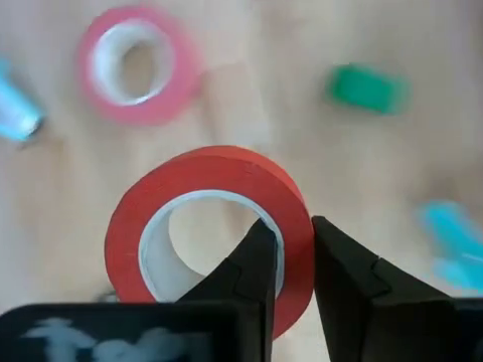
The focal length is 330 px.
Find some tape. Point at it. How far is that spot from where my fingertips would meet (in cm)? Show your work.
Where the fingertips would meet: at (298, 237), depth ≈ 10.9 cm
Tape: at (131, 25), depth ≈ 19.7 cm
Forward = object depth − fingertip depth = 19.7 − 10.9 = 8.8 cm
Right of the fingertips ≈ -9.3 cm
Down from the fingertips ≈ -11.3 cm
Straight-line distance = √(forward² + right² + down²) = √(8.8² + (-9.3)² + (-11.3)²) = 17.1 cm
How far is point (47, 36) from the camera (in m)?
0.203
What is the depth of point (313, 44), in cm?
19.1
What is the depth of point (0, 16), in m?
0.204
